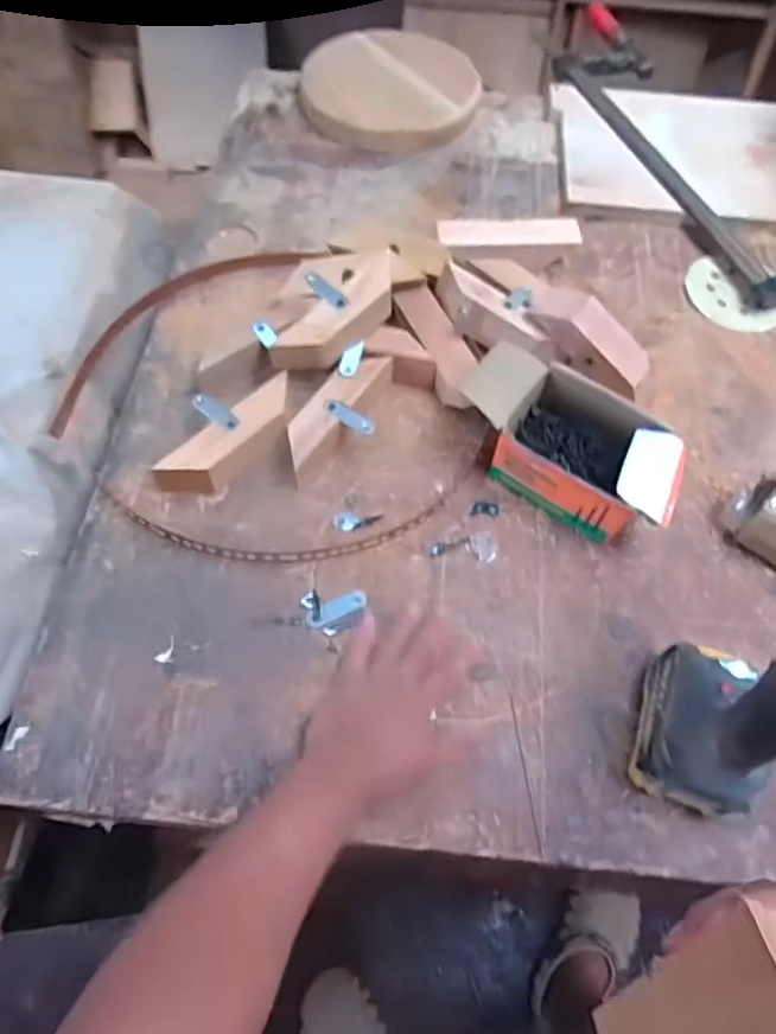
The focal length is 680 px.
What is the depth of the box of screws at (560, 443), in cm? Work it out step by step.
Endpoints: (462, 383), (674, 509)
Real span ≈ 23.2 cm
Apparent span = √((674 - 462)² + (509 - 383)²) = 247 px
Distance from the camera = focal length · real span / apparent span = 680 · 23.2 / 247 = 63.9 cm
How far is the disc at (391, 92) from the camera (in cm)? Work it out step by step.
Endpoints: (298, 91), (483, 91)
Real span ≈ 25.5 cm
Apparent span = 483 - 298 = 185 px
Distance from the camera = focal length · real span / apparent span = 680 · 25.5 / 185 = 93.7 cm
